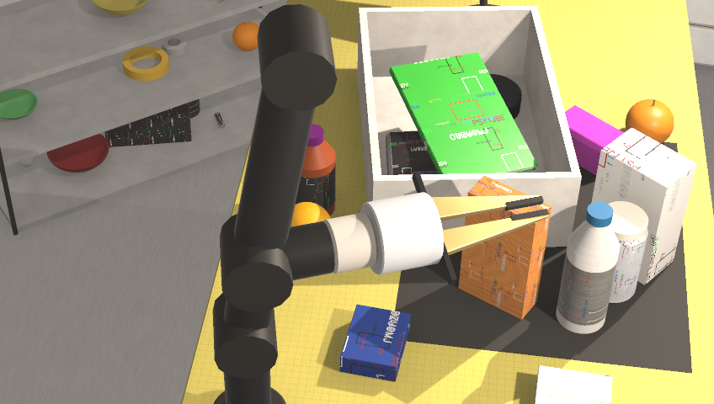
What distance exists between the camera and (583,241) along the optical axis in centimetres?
156.7

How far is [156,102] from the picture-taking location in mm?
3115

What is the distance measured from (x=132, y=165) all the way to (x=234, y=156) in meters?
0.25

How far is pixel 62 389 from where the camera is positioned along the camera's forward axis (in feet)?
9.03

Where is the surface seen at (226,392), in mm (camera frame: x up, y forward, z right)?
(-208, 1470, -142)

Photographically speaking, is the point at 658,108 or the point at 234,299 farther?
the point at 658,108

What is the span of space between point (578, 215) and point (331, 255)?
636mm

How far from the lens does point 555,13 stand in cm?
216.2

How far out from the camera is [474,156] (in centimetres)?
175.6

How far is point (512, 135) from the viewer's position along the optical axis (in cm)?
179.0

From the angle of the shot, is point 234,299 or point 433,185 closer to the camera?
point 234,299

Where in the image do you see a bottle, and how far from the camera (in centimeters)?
(588, 272), 157.9 centimeters

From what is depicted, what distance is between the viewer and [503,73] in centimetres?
203.1

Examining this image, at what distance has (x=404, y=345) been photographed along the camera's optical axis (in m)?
1.62

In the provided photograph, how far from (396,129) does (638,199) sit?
1.371 feet

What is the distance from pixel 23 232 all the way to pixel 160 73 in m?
0.49

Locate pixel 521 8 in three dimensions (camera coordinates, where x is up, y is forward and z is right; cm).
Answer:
(28.0, 195.7, 23.9)
